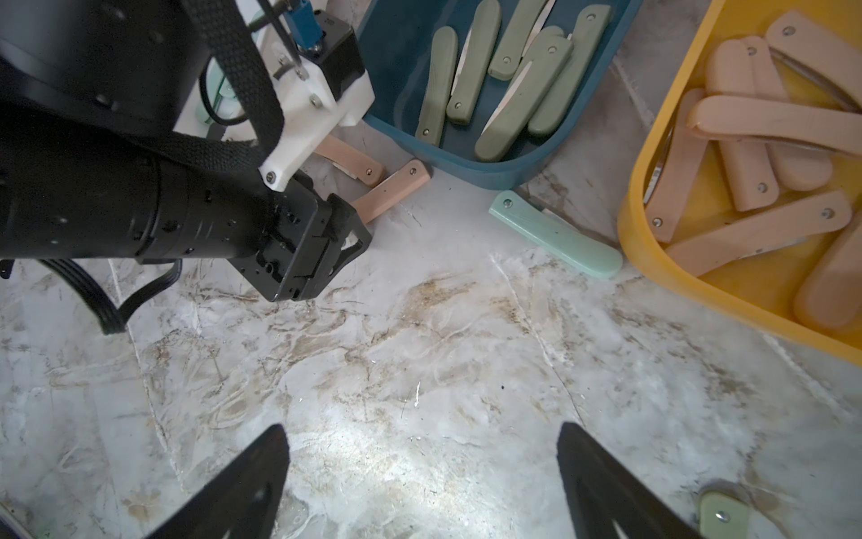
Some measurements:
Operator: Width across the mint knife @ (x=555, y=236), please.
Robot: 2.3cm.
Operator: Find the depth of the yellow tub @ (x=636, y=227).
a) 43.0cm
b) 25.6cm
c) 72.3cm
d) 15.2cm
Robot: d) 15.2cm
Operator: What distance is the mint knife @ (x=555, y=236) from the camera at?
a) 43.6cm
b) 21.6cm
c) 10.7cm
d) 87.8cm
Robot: b) 21.6cm
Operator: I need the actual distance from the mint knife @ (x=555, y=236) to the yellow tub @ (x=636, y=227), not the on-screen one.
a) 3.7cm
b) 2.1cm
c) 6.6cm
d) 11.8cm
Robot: c) 6.6cm
